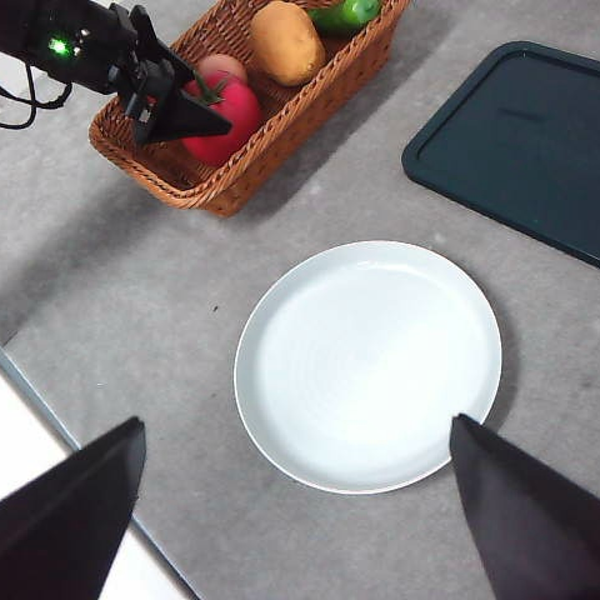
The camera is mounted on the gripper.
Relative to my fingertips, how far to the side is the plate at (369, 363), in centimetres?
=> 5.0 right
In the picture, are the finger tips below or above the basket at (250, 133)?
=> below
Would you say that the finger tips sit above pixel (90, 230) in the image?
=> no
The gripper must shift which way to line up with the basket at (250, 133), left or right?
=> left
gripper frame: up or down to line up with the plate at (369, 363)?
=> down
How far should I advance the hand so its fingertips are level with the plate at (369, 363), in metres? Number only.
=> 0.247
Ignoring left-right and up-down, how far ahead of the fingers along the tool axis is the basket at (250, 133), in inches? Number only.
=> 16.0
